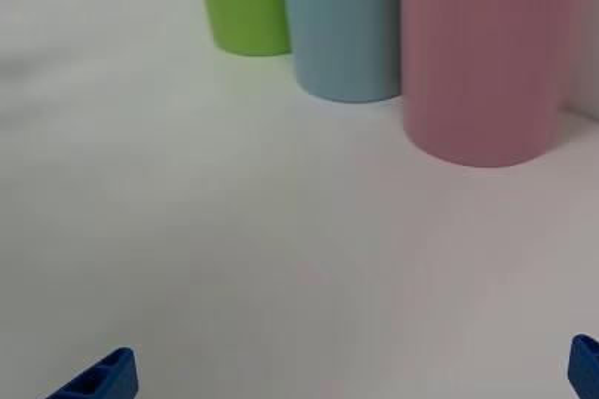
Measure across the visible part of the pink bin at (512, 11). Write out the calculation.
True size ≈ 13.8 cm
Edges: (402, 11), (576, 11)
Size in pixels = 576 - 402 = 174 px
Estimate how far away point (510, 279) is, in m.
0.417
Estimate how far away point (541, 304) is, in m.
0.399
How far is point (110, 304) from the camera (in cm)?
41.5
